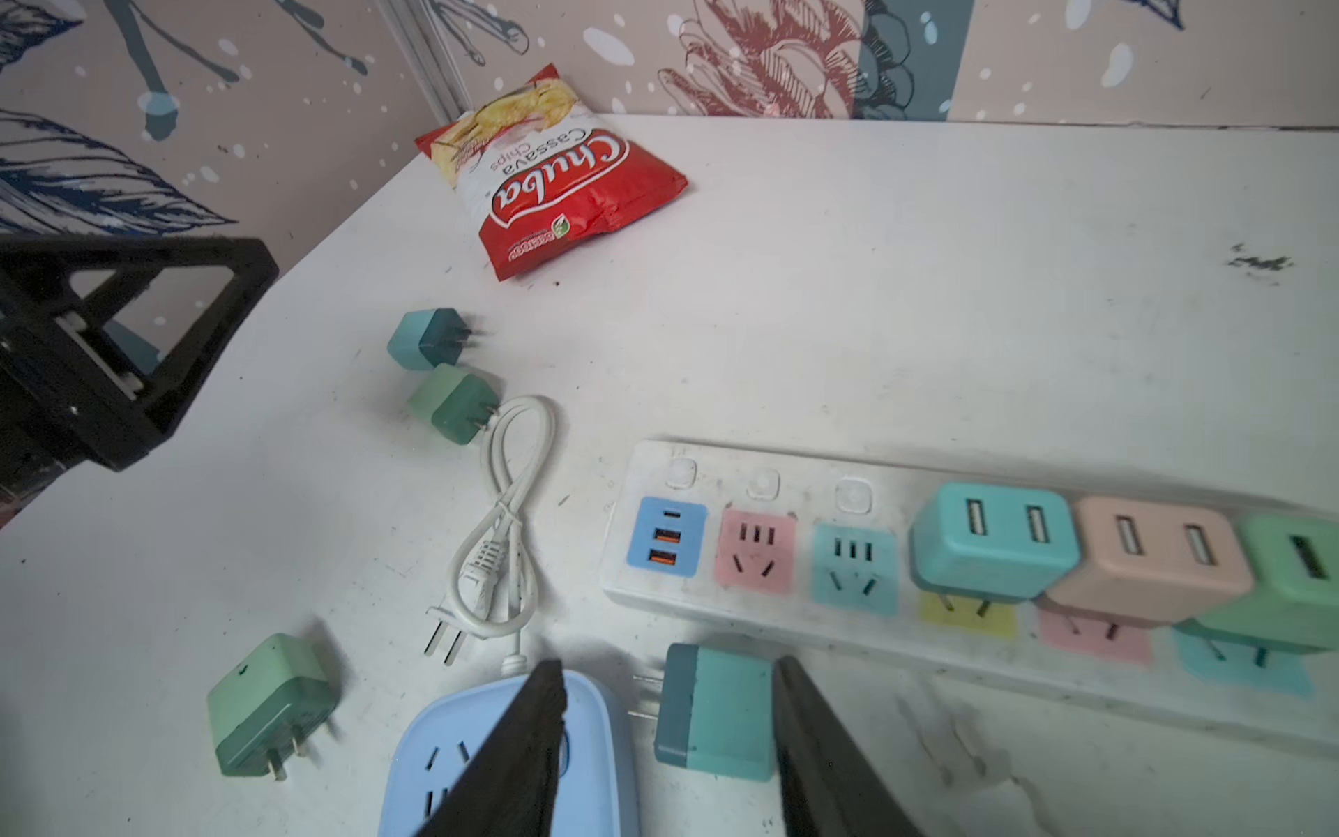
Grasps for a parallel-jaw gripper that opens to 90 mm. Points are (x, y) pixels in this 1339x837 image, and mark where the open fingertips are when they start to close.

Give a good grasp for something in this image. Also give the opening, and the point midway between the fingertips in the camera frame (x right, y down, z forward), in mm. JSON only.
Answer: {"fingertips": [[209, 760], [345, 622]], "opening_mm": 78, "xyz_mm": [-204, 136, 247]}

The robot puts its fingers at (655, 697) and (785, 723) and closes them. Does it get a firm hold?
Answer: Yes

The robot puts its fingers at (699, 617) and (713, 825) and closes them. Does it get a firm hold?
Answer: No

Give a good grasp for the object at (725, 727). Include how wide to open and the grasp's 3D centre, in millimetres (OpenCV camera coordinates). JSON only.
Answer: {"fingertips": [[644, 701], [793, 721]], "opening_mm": 65, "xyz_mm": [21, 122, 204]}

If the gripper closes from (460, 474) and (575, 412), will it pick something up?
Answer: Yes

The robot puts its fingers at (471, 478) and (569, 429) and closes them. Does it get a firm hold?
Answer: Yes

